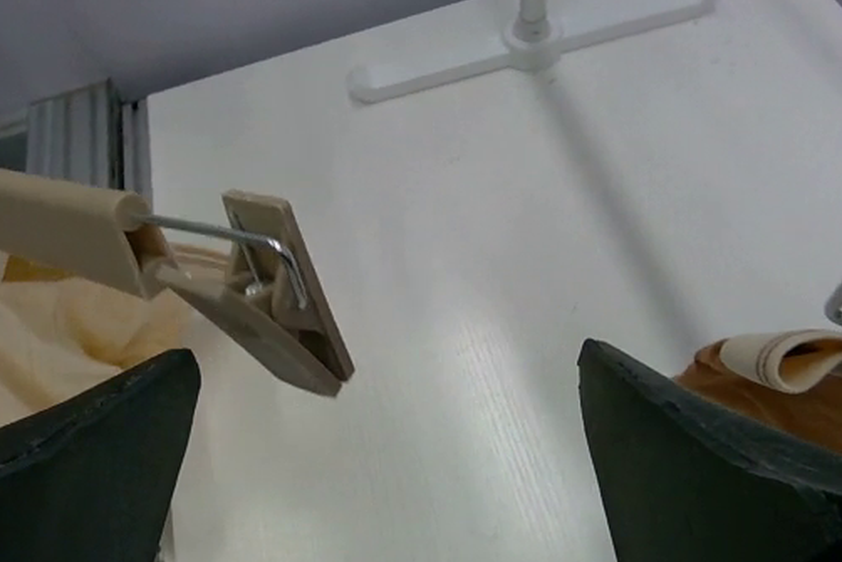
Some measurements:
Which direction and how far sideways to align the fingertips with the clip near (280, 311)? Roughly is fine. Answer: left 23 mm
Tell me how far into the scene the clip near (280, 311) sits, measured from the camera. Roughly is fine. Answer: 147 mm
